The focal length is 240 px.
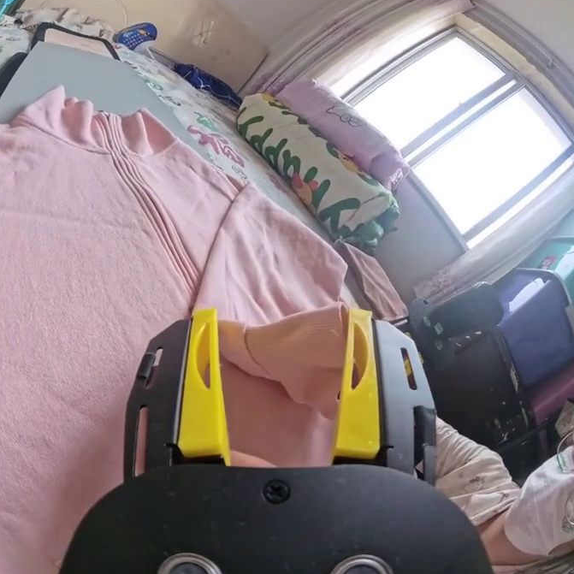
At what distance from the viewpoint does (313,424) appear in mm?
209

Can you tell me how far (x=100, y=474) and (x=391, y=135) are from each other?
6.372 feet

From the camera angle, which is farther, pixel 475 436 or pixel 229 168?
pixel 475 436

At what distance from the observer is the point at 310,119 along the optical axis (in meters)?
0.96

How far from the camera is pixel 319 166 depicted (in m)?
0.86

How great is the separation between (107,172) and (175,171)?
11.9cm

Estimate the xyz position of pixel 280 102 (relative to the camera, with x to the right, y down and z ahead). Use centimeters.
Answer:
(-3.3, -94.3, 102.4)

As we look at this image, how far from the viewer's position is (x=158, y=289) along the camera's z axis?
0.584 feet

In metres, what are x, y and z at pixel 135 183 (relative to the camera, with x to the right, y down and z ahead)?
(-0.166, -0.116, 0.221)

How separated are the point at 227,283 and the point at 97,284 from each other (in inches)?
5.10

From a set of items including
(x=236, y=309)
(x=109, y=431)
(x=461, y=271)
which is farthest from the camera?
(x=461, y=271)

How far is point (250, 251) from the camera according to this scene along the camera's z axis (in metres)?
0.32

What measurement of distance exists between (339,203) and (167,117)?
24.42 inches

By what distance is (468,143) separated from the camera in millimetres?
1158

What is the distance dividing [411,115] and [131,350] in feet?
6.47

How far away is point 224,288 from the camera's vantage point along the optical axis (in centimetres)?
23.8

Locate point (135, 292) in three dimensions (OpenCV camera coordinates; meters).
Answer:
(-0.115, 0.002, 0.161)

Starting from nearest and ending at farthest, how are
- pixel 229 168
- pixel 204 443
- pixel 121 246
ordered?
pixel 204 443 < pixel 121 246 < pixel 229 168

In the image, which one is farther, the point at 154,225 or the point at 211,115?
the point at 211,115

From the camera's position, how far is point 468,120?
3.621 ft

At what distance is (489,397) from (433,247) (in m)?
0.82

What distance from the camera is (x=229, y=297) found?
0.23m
